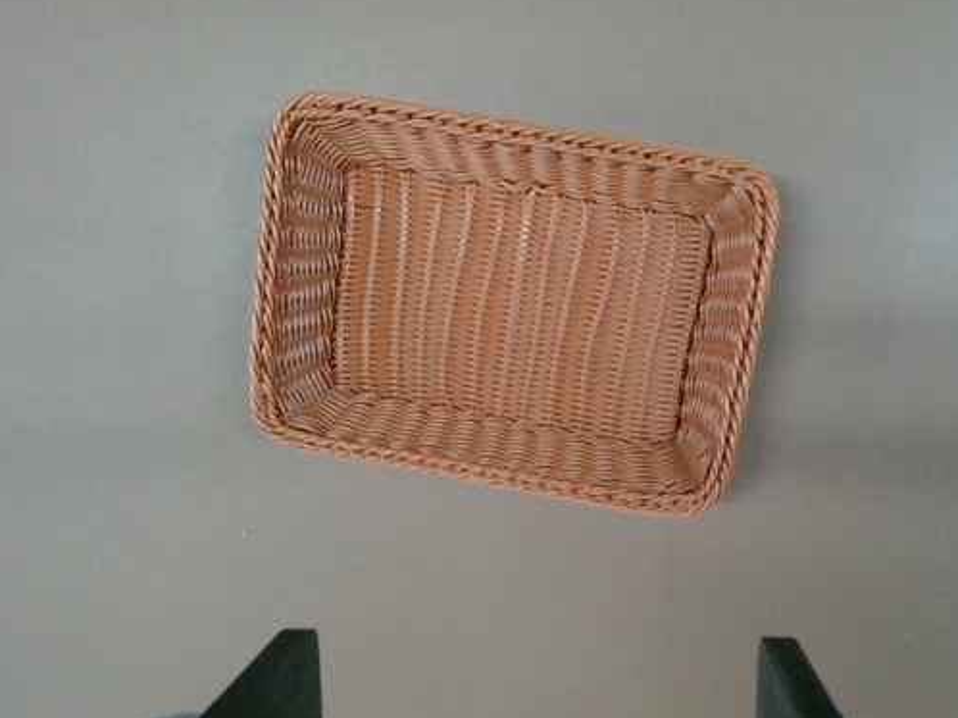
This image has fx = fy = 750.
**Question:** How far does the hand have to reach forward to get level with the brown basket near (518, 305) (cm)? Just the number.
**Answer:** 41.0

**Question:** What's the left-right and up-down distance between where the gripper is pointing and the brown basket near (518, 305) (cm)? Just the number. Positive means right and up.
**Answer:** [-4.2, +9.5]

